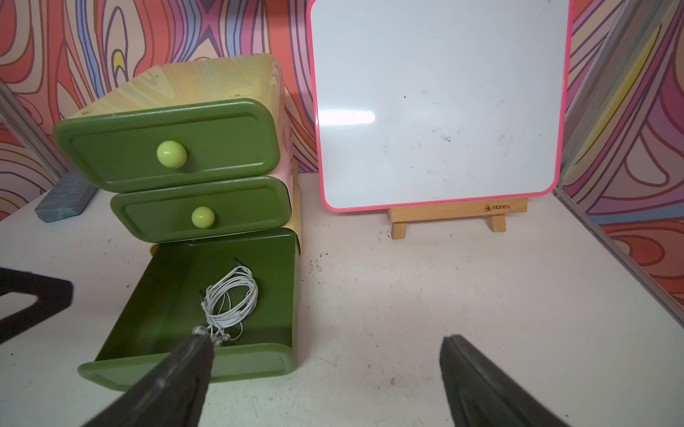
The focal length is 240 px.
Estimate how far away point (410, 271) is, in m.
0.340
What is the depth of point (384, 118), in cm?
34.2
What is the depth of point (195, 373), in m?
0.084
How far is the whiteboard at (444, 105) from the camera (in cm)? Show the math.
Actual size: about 34.9 cm
Edge pixels: (315, 105), (563, 105)
Apparent size = 563 - 315 = 248 px
Distance from the camera = focal length * actual size / apparent size = 240 * 34.9 / 248 = 33.8 cm
